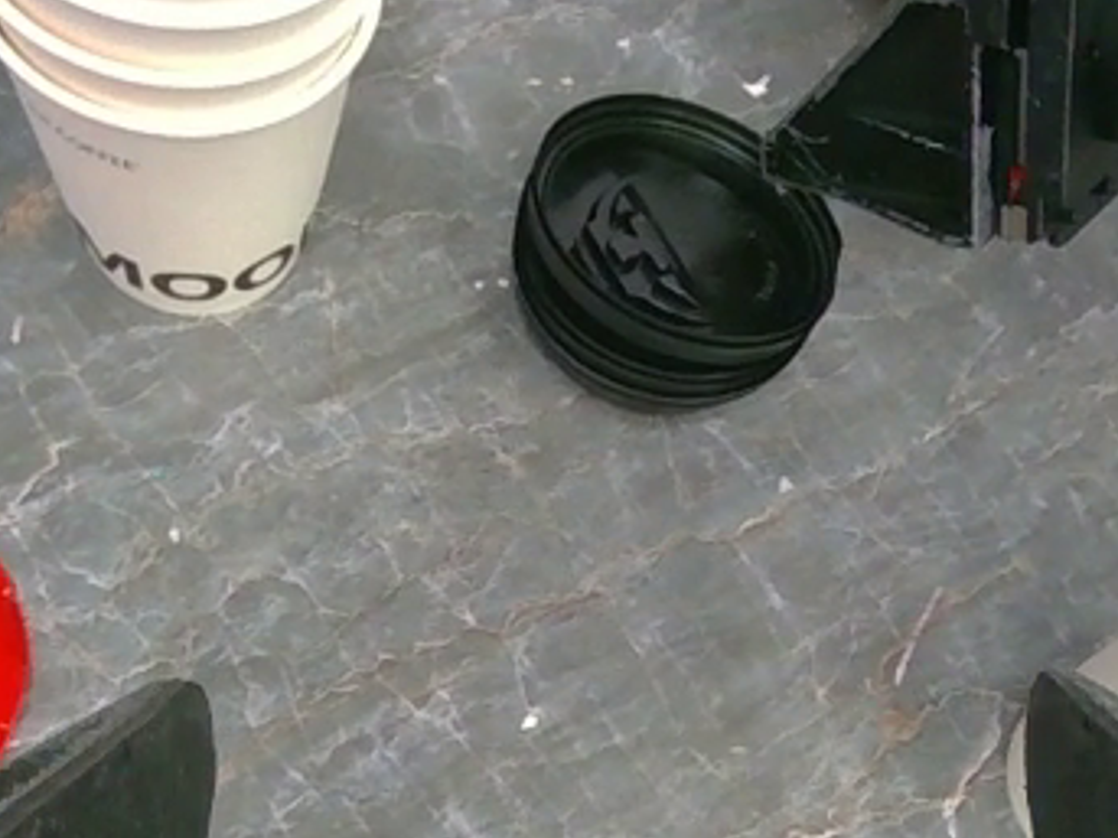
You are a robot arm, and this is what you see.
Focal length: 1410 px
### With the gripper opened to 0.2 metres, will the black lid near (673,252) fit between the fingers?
Yes

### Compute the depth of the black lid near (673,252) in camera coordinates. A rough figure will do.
0.40 metres, roughly.

